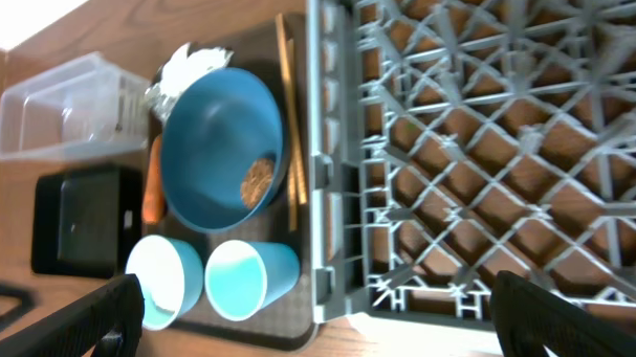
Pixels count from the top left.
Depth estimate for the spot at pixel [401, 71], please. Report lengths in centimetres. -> About 34.8 centimetres from the camera.
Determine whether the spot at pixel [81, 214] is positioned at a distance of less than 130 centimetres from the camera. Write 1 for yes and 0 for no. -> 1
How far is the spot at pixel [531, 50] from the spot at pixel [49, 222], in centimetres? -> I get 81.6 centimetres.
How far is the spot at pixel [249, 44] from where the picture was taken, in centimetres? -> That's 46.7 centimetres.
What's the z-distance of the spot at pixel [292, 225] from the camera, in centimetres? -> I'd estimate 40.3 centimetres.
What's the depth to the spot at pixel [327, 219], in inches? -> Roughly 11.4 inches from the viewpoint.
